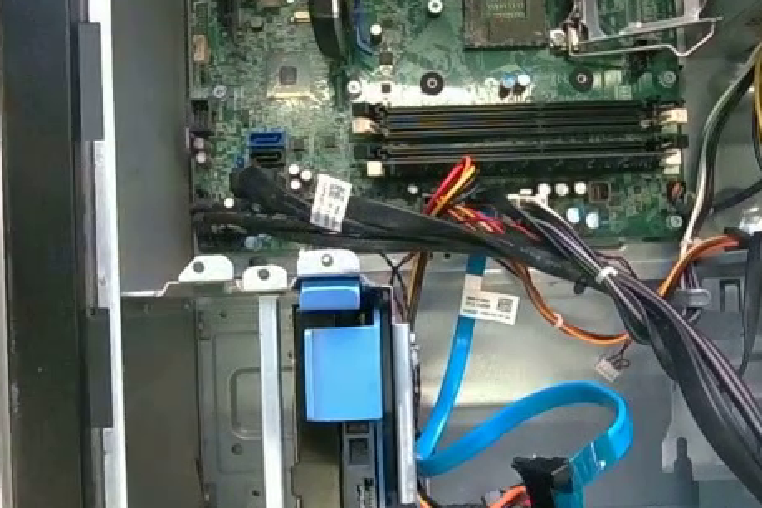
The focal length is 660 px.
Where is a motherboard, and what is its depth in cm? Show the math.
Position in the image: (395, 25)
Edge pixels: (190, 58), (679, 58)
Size in pixels = 679 − 190 = 489 px
True size ≈ 24.3 cm
Depth = focal length × true size ÷ size in pixels = 660 × 24.3 ÷ 489 = 32.8 cm
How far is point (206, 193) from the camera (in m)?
0.318
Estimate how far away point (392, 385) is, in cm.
19.6
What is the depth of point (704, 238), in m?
0.331
